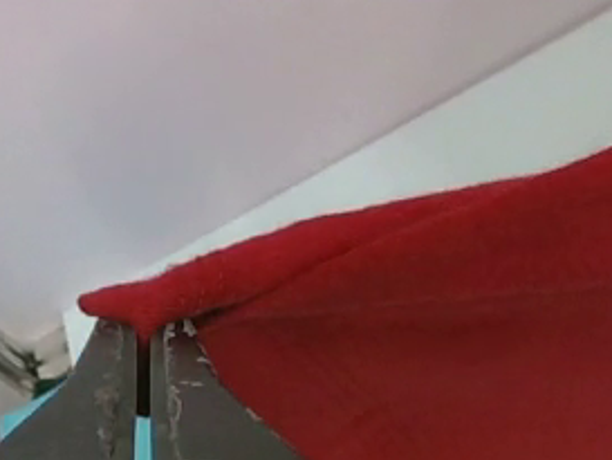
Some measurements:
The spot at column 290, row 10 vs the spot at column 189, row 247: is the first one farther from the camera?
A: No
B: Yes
A: No
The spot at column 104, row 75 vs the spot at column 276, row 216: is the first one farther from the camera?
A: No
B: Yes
A: No
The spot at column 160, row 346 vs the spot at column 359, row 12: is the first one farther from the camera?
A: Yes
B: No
B: No
